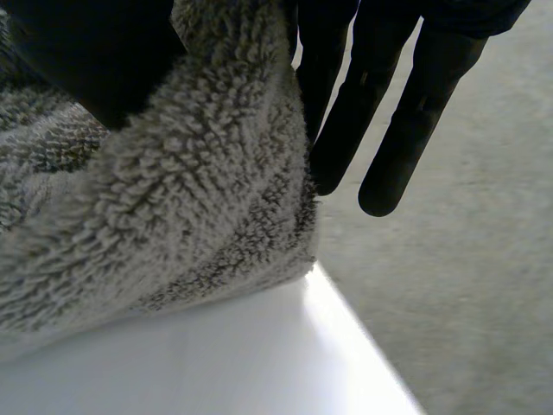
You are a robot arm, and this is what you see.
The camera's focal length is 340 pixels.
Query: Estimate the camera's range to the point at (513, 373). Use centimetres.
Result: 73.8
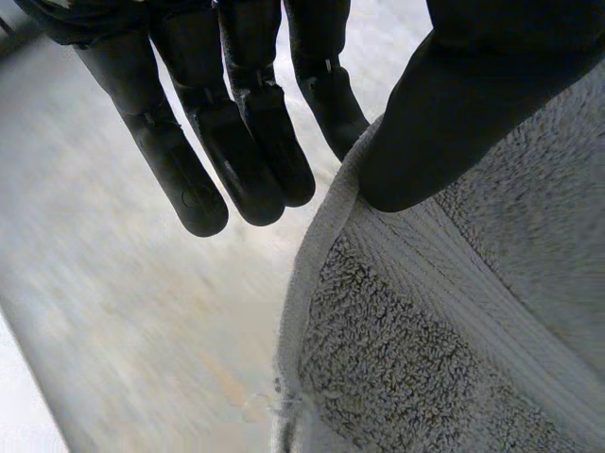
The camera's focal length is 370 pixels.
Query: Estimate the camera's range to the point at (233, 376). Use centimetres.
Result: 52.8
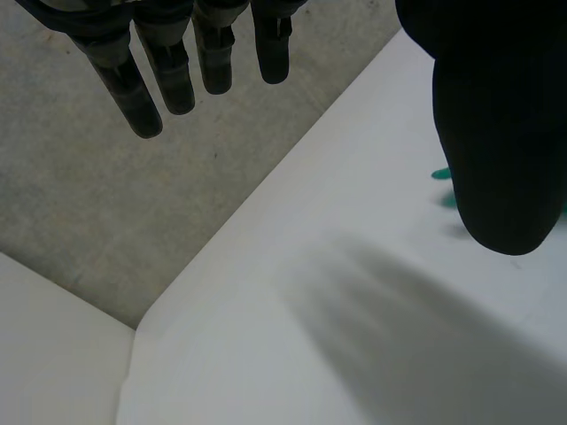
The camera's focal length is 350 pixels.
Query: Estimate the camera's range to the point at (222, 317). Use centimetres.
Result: 43.3
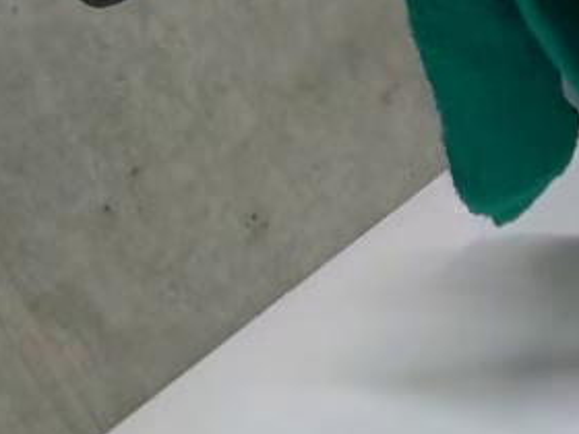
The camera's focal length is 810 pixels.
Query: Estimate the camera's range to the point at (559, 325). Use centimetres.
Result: 48.1
